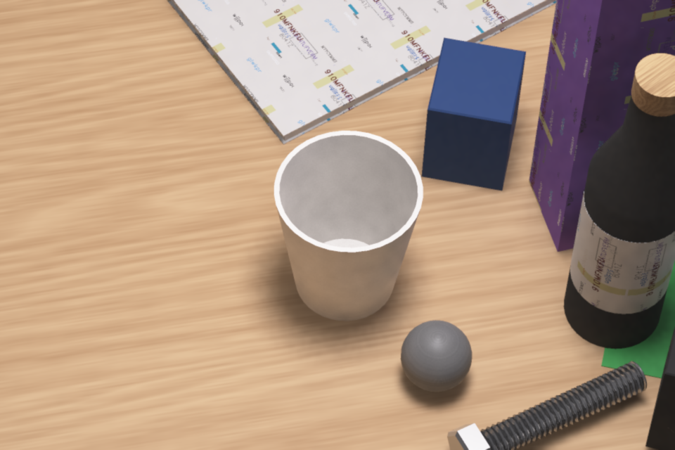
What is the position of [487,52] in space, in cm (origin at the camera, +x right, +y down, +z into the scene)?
(9.4, -10.8, 145.7)

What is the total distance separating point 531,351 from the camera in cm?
141.7

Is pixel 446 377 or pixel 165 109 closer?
pixel 446 377

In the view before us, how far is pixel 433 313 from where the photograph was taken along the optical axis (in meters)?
1.431

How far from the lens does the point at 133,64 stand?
153.8 cm

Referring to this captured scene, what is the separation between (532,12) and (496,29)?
3.1cm

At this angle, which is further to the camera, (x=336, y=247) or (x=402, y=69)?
(x=402, y=69)

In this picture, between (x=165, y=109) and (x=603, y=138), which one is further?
(x=165, y=109)

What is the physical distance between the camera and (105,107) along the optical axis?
1517mm

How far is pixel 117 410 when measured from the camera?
4.552 ft

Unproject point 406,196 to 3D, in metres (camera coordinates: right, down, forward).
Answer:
(0.042, -0.017, 1.392)

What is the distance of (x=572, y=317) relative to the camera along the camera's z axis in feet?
4.654

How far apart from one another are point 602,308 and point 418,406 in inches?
4.91

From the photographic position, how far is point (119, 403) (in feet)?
4.561

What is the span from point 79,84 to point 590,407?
40.7cm

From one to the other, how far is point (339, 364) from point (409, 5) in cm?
28.0

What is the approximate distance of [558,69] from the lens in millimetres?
1368
